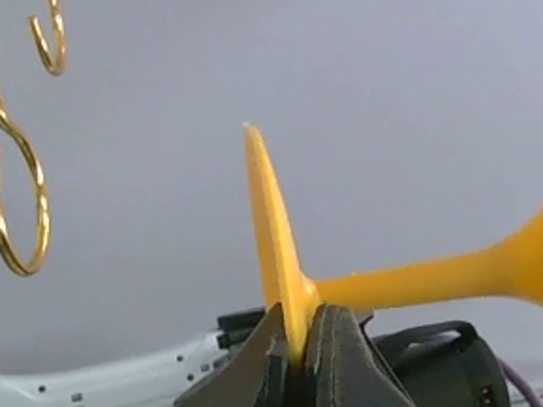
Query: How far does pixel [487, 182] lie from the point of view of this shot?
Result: 83.1 cm.
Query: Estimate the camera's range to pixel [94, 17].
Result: It's roughly 80.4 cm from the lens.
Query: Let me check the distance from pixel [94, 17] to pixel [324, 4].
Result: The distance is about 24.3 cm.
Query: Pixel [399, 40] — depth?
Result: It's about 79.9 cm away.
